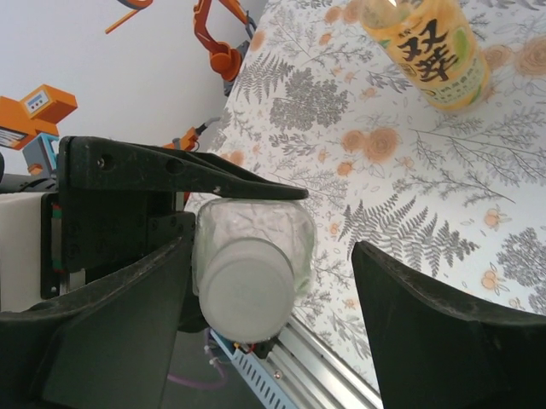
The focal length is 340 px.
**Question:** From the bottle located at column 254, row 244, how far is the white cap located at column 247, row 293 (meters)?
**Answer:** 0.016 meters

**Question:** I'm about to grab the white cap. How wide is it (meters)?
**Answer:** 0.031 meters

